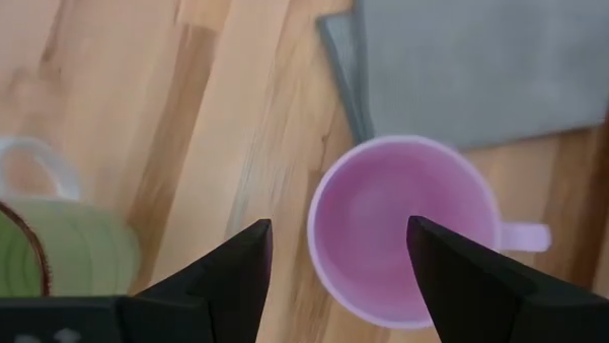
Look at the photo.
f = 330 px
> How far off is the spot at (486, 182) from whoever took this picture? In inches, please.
Depth: 9 inches.
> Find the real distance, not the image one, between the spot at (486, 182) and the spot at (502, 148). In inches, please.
It's about 1 inch.
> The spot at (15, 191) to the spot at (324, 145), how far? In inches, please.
About 9 inches apart.
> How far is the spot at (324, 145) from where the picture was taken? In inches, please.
10 inches from the camera.
